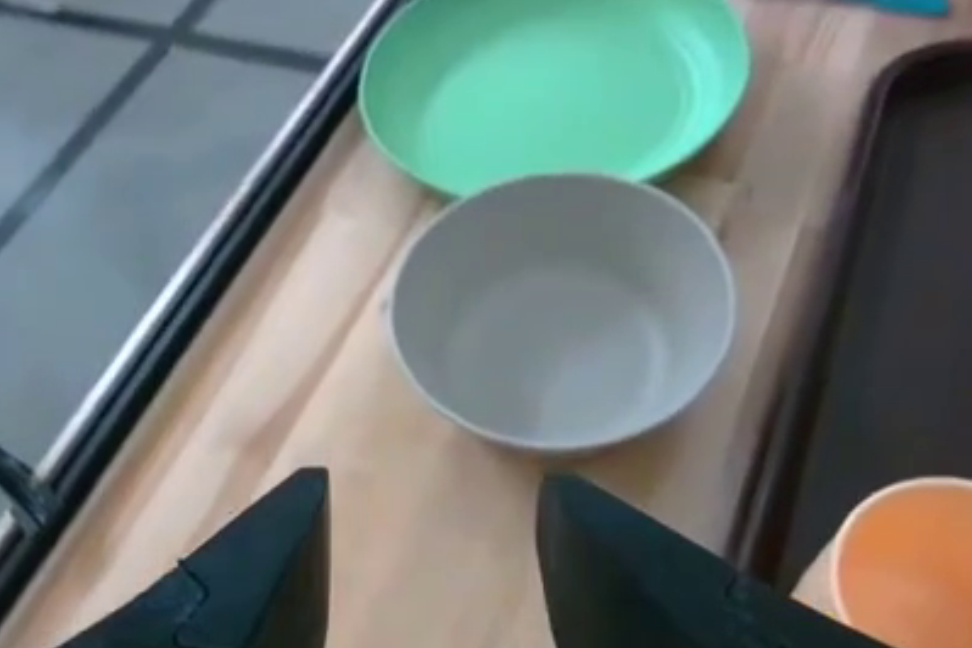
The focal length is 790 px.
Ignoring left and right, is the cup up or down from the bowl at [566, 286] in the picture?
down
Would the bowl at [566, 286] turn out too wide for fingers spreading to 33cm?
no
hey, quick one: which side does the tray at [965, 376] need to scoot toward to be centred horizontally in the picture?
left
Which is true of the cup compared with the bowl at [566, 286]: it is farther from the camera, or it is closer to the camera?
closer
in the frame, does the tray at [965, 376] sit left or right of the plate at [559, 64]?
right
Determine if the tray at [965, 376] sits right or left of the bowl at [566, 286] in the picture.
right
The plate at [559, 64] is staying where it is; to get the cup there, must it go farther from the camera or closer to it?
farther
